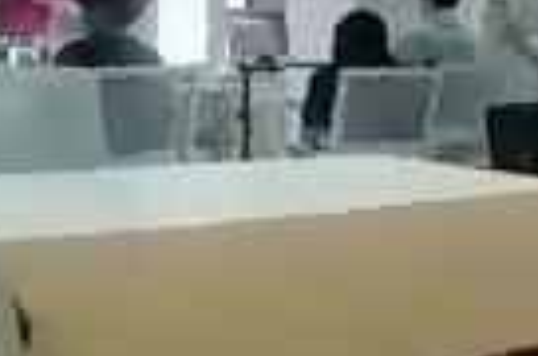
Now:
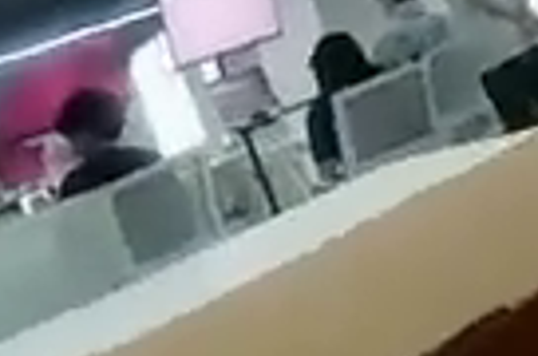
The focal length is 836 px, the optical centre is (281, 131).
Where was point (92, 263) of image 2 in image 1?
[62, 136]
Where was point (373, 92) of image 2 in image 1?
[380, 81]
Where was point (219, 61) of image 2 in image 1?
out of view
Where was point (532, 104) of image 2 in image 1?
[525, 153]
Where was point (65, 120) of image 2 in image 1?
out of view
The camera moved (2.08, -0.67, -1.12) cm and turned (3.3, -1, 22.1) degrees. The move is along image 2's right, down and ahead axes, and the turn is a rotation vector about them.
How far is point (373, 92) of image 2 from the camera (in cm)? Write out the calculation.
Same point in image 1: (380, 81)
Lens distortion: small
Without the rotation = (380, 81) rotated by (-3.3, 1, -22.1) degrees = (377, 92)
Shift in x = 377 − 373 = 4 px, too small to triangulate
Estimated depth ≈ 335.5 cm
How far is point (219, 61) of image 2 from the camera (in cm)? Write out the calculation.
Same point in image 1: out of view, so can't triangulate
Estimated depth ≈ 409.7 cm
